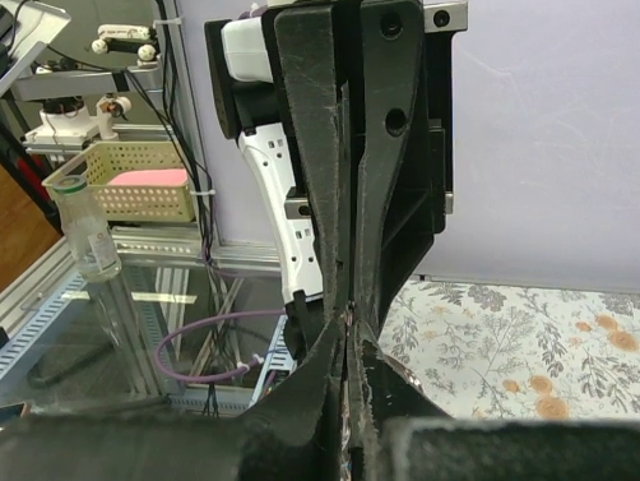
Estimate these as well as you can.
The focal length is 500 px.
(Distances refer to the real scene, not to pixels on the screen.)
point-to-point distance pixel <93, 70>–pixel <174, 180>:
0.26 metres
deeper object, pixel <379, 239> vs pixel <473, 197>:
pixel <473, 197>
3D dist pixel <4, 352> to pixel <379, 239>:
0.72 metres
farther object (pixel <631, 92> | pixel <93, 70>):
pixel <93, 70>
